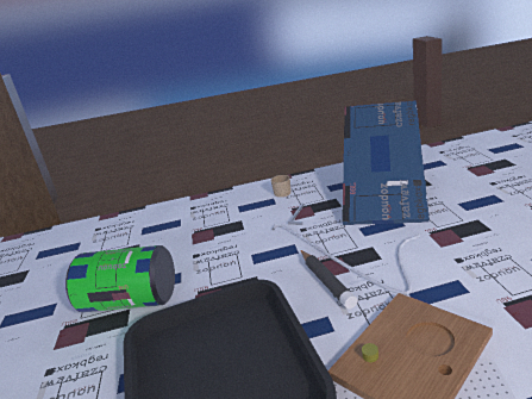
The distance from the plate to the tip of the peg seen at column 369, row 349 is 9 millimeters.
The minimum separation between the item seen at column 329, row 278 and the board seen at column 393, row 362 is 33 millimeters.
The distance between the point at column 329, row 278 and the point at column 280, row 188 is 278 millimeters.
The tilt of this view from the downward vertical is 64°.
